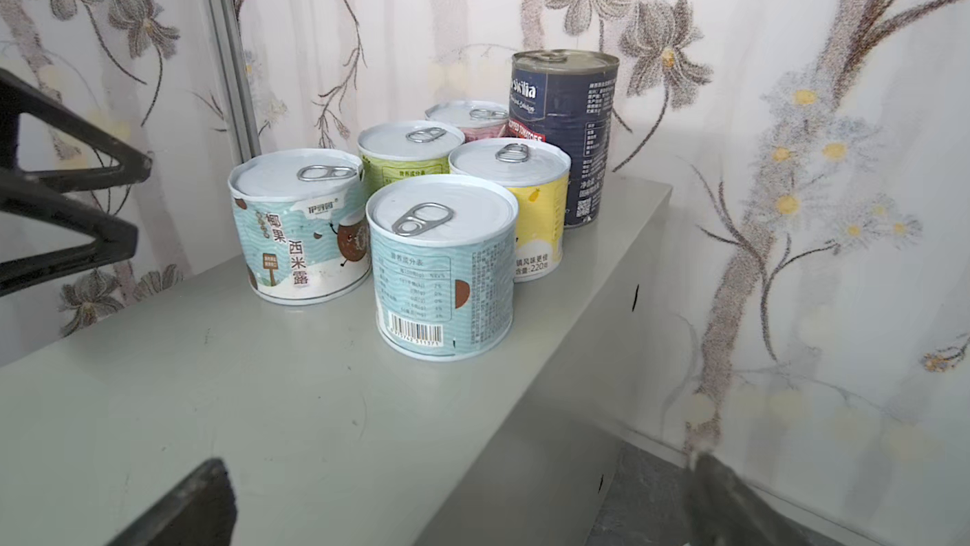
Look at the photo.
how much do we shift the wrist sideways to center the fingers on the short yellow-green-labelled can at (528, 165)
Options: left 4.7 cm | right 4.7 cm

right 4.7 cm

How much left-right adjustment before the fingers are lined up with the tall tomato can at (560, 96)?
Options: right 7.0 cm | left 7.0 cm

right 7.0 cm

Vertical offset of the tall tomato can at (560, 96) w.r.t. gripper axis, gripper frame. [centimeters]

up 1.8 cm

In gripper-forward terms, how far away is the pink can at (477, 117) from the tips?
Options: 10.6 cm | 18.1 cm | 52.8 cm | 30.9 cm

30.9 cm

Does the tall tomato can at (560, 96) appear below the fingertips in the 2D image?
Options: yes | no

no

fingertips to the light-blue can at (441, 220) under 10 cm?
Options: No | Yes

No

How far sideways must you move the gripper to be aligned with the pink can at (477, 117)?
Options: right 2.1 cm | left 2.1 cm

right 2.1 cm

